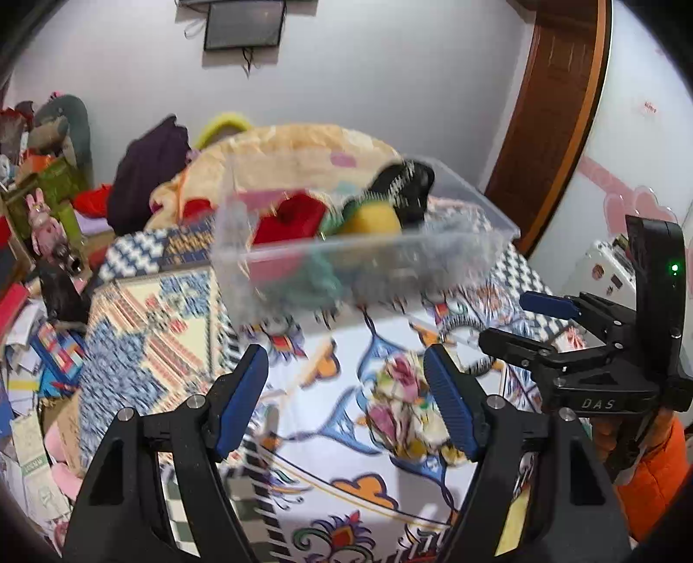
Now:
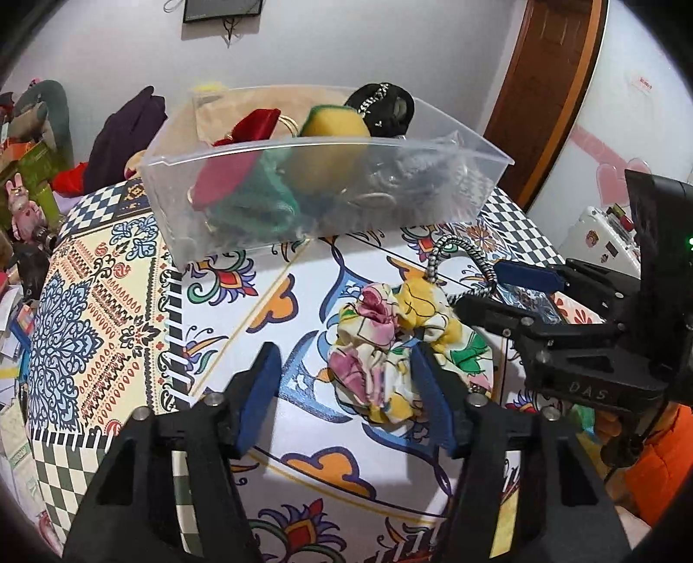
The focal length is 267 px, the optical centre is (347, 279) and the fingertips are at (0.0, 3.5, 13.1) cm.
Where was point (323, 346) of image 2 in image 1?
[360, 399]
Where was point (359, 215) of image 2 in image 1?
[385, 282]
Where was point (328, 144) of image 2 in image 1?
[368, 243]
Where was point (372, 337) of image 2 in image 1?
[403, 396]
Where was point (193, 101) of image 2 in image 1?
[232, 167]
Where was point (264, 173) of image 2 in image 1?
[312, 260]
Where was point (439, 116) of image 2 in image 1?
[457, 184]
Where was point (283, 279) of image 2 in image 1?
[327, 345]
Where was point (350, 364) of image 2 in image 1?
[385, 415]
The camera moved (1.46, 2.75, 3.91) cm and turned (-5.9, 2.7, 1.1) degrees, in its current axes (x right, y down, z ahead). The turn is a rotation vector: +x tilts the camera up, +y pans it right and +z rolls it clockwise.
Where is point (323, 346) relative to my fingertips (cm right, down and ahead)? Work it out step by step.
Same point in image 1: (360, 399)
Lens distortion: too large to triangulate
Depth ≈ 13.3 cm
Right of the camera = (x − centre x) × depth ÷ focal length = (323 − 347) × 13.3 ÷ 267 = -1.2 cm
Down from the camera = (y − centre y) × depth ÷ focal length = (346 − 279) × 13.3 ÷ 267 = 3.3 cm
Offset = (right, down, depth) − fingertips = (-1.2, 3.3, 13.3) − (0.0, 3.5, 13.1) = (-1.2, -0.2, 0.2) cm
Would the fingertips close on that exact spot? yes
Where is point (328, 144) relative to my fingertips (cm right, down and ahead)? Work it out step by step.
Same point in image 1: (368, 243)
Lens distortion: too large to triangulate
Depth ≈ 12.0 cm
Right of the camera ≈ -1.0 cm
Down from the camera ≈ -6.7 cm
Offset = (right, down, depth) − fingertips = (-1.0, -6.7, 12.0) − (0.0, 3.5, 13.1) = (-1.0, -10.2, -1.1) cm
Would the fingertips close on that exact spot? no
